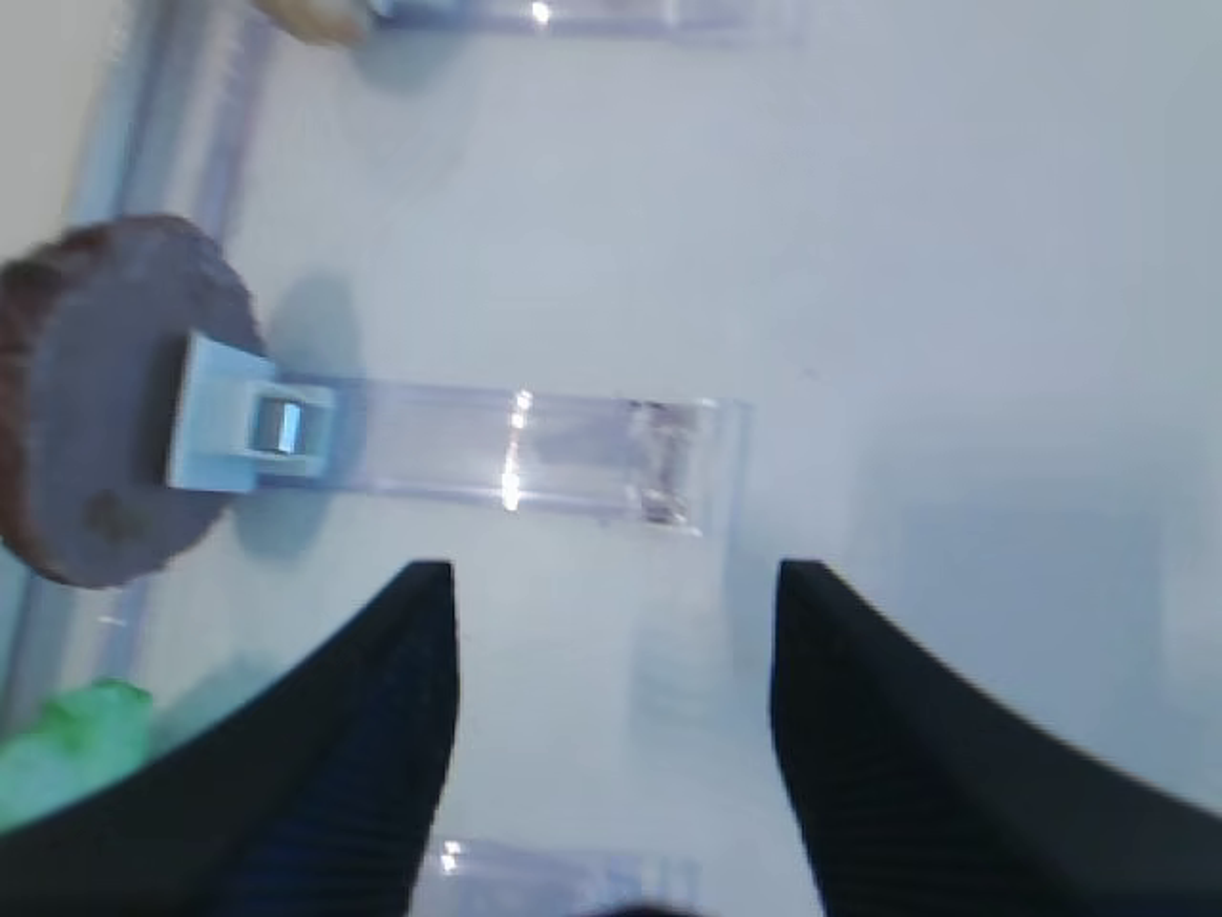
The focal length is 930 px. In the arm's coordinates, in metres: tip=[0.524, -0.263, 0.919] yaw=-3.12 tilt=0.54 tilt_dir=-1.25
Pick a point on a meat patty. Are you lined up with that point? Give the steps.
Meat patty: pixel (105, 392)
Going straight down, the gripper lands at: (692, 586)
Gap right in the picture ~ -0.120 m
Gap up in the picture ~ 0.042 m
Picture right, in the arm's axes = (cos(yaw), sin(yaw)) = (cos(-3.12), sin(-3.12)) = (-1.000, -0.022)
Picture up, in the arm's axes = (-sin(yaw), cos(yaw)) = (0.022, -1.000)
Move = gap right * picture right + gap up * picture up = -0.120 * (-1.000, -0.022) + 0.042 * (0.022, -1.000) = (0.121, -0.039) m
New position = tip + move = (0.524, -0.263) + (0.121, -0.039) = (0.645, -0.302) m
Length of the move = sqrt(0.121**2 + (-0.039)**2) = 0.127 m
Lined up (within 0.02 m)? 0.127 >= 0.02, so no
